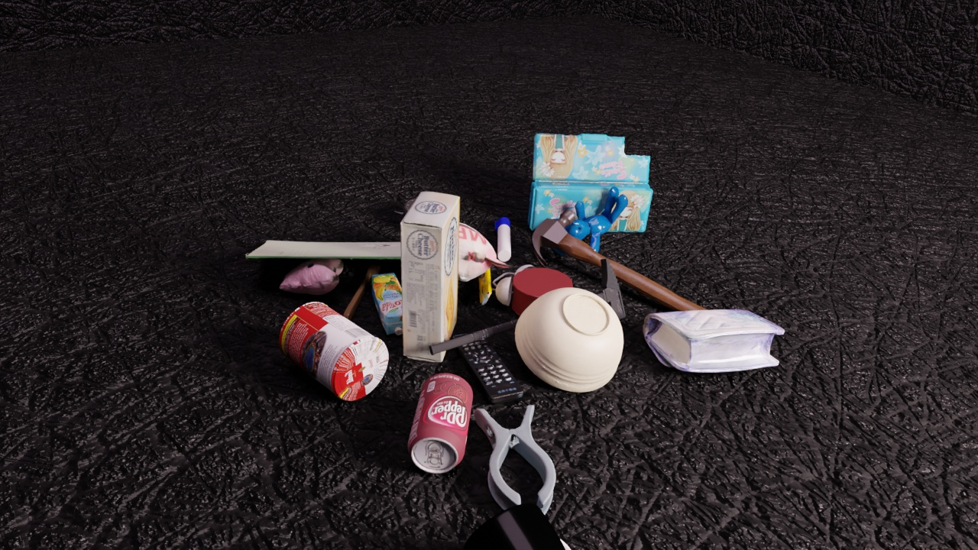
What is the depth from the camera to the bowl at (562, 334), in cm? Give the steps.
Edge pixels: (514, 340), (623, 340)
Real size across the view ≈ 14.5 cm
Apparent size = 623 - 514 = 109 px
Focal length ≈ 700 px
Depth = focal length × real size / apparent size = 700 × 14.5 / 109 = 93.1 cm
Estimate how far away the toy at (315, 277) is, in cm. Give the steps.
Edge pixels: (281, 281), (338, 281)
Real size across the view ≈ 8.9 cm
Apparent size = 338 - 281 = 57 px
Depth = focal length × real size / apparent size = 700 × 8.9 / 57 = 109.3 cm
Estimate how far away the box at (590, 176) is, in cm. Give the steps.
Edge pixels: (530, 190), (652, 190)
Real size across the view ≈ 22.7 cm
Apparent size = 652 - 530 = 122 px
Depth = focal length × real size / apparent size = 700 × 22.7 / 122 = 130.2 cm
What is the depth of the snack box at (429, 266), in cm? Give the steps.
Edge pixels: (429, 191), (429, 361)
Real size across the view ≈ 23.1 cm
Apparent size = 361 - 191 = 170 px
Depth = focal length × real size / apparent size = 700 × 23.1 / 170 = 95.1 cm
